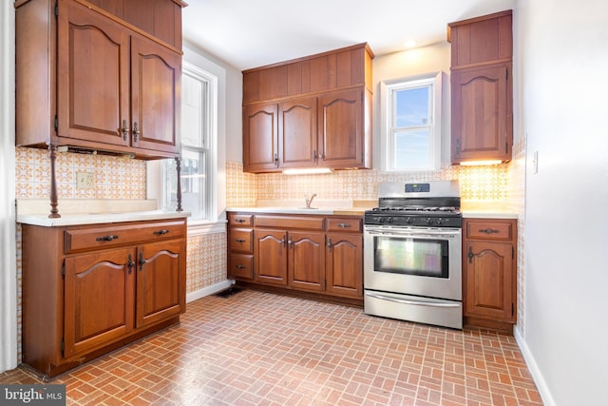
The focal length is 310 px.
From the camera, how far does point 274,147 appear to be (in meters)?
3.81

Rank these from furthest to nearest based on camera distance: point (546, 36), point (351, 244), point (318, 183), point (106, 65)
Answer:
point (318, 183), point (351, 244), point (106, 65), point (546, 36)

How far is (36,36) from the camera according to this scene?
1.87m

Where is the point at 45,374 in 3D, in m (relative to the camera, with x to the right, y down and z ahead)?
(-1.52, 1.00, 1.84)

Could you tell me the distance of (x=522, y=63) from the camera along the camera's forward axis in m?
2.34

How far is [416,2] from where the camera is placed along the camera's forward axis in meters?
2.56

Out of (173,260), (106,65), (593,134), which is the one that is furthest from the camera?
(173,260)

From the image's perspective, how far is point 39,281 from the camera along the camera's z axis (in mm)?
1879

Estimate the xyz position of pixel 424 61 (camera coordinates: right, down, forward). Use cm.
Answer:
(127, -149, 332)

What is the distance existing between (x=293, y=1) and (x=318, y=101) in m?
1.13

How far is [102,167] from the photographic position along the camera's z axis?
8.09 ft

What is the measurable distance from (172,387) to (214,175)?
2.27 metres

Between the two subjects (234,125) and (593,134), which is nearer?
(593,134)

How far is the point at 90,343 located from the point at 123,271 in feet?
1.50

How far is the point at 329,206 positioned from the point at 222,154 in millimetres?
1390

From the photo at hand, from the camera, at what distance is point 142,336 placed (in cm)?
236

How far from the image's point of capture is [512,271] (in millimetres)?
2453

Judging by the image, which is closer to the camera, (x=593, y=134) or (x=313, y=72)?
(x=593, y=134)

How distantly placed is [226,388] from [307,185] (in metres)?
2.57

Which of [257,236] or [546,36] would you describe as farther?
[257,236]

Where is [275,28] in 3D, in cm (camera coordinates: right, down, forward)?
(-27, -165, 297)

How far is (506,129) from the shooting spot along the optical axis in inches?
107

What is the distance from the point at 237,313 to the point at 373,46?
3021 millimetres
